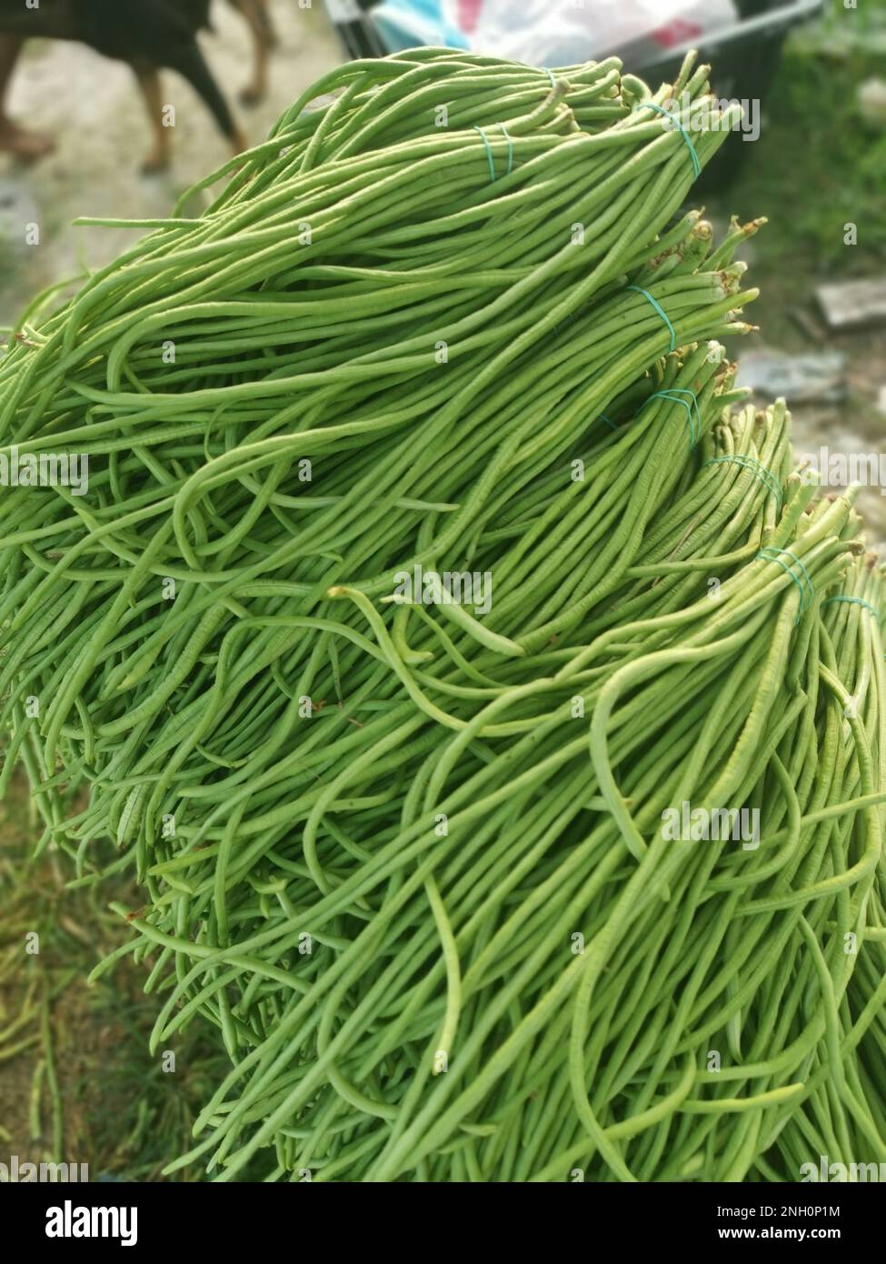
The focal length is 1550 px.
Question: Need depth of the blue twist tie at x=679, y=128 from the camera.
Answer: 103.3 cm

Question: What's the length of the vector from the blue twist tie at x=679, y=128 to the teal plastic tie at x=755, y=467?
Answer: 23.6 cm

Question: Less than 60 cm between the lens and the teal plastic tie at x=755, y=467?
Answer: no

